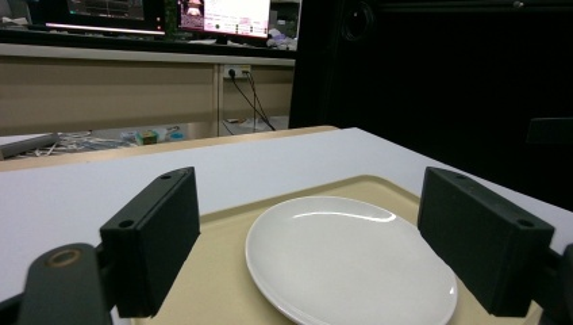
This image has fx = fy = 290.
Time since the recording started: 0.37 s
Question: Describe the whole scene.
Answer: A robot gripper with two dark fingers is open above a white table, where a round white plate sits on a beige tray. Behind the table are a desk with lit screens, a wall outlet with black cables, and some clutter low down on the left. A large black surface fills the upper right.

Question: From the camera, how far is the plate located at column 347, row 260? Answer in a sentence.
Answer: The plate located at column 347, row 260 appears at a camera distance of 0.307 meters.

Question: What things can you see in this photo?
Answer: A white plate, a beige tray, a white tabletop, two dark gripper fingers, monitors, and a wall outlet with cables are in view.

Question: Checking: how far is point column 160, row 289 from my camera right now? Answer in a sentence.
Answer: Seen from the camera, point column 160, row 289 lies at a depth of 0.074 meters.

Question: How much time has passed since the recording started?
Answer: 0.37 s

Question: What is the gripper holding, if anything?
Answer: It isn't holding anything.

